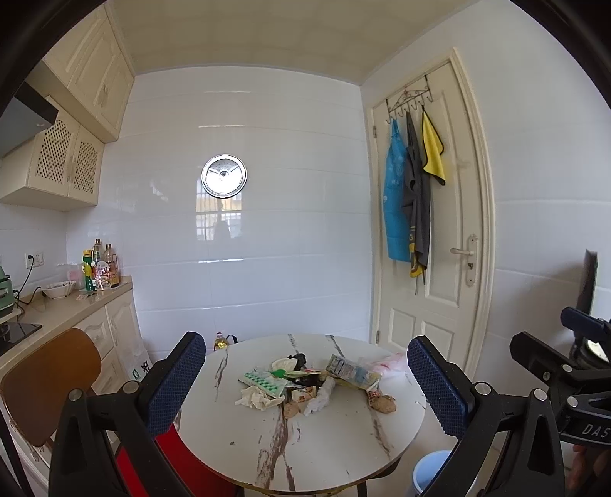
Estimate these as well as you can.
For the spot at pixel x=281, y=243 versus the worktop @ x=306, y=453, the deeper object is the spot at pixel x=281, y=243.
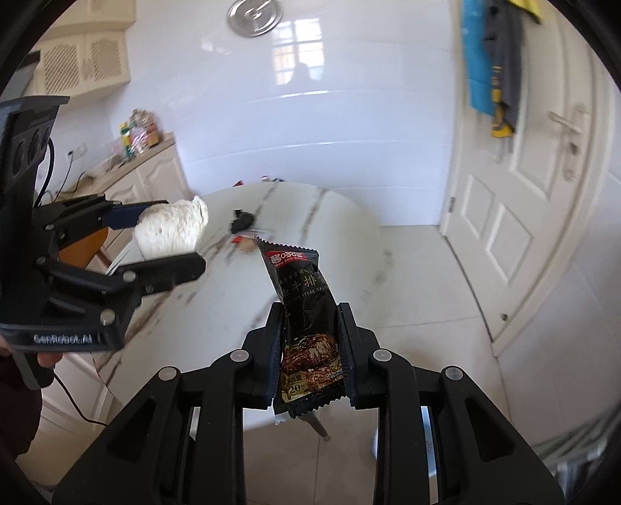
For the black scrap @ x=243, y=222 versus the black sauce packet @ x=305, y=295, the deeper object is the black scrap.
